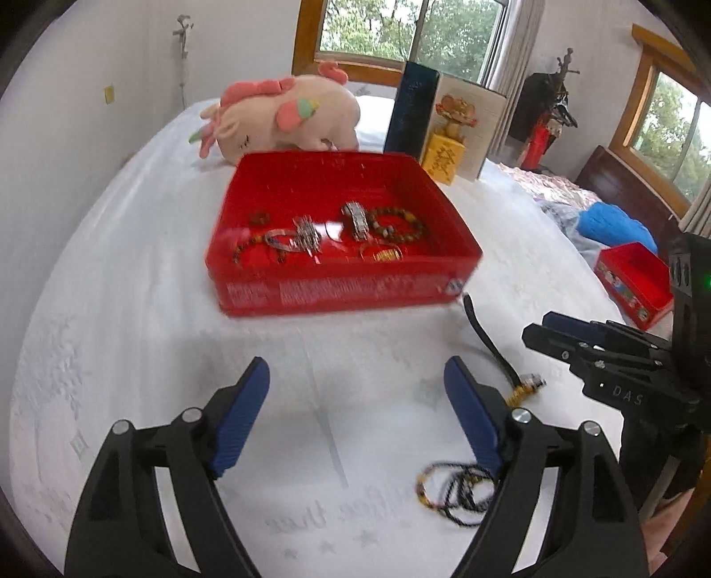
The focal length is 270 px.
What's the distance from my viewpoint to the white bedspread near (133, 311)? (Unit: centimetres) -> approximately 22.2 cm
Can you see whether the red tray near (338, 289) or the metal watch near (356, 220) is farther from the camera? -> the metal watch
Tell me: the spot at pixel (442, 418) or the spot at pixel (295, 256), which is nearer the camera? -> the spot at pixel (442, 418)
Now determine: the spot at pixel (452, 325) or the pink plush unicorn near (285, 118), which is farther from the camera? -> the pink plush unicorn near (285, 118)
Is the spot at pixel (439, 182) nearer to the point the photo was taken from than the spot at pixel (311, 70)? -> yes
